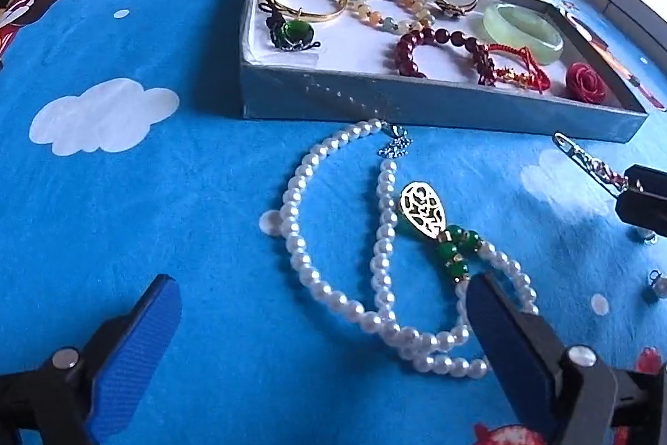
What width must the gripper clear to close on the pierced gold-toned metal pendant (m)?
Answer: 0.026m
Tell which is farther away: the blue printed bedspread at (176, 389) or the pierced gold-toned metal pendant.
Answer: the pierced gold-toned metal pendant
